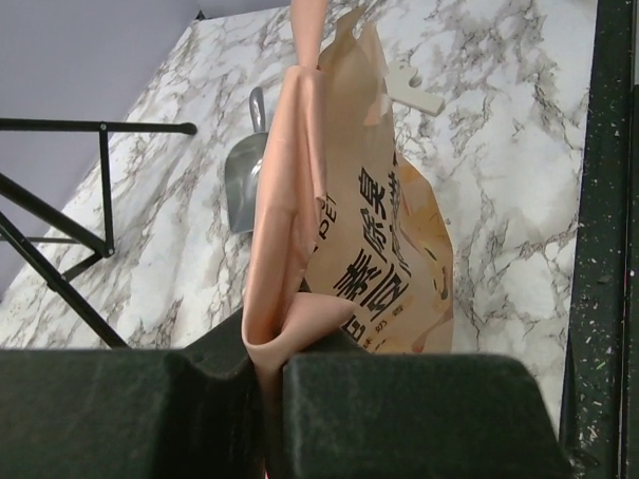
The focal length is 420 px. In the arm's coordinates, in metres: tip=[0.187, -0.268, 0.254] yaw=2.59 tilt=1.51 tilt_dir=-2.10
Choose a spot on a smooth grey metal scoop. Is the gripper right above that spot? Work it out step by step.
Smooth grey metal scoop: pixel (243, 163)
Where the gripper would land: (410, 416)
Error right in the image ≈ -0.157 m
Error up in the image ≈ 0.303 m
Image right, in the arm's axes = (cos(yaw), sin(yaw)) = (cos(2.59), sin(2.59)) = (-0.852, 0.524)
Image up, in the arm's axes = (-sin(yaw), cos(yaw)) = (-0.524, -0.852)
Move = error right · image right + error up · image up = -0.157 · (-0.852, 0.524) + 0.303 · (-0.524, -0.852) = (-0.025, -0.340) m
Target = tip + move = (0.187, -0.268) + (-0.025, -0.340) = (0.162, -0.608) m
Distance to move = √((-0.025)² + (-0.340)²) = 0.341 m
Lined up (within 0.02 m)? 0.341 ≥ 0.02, so no
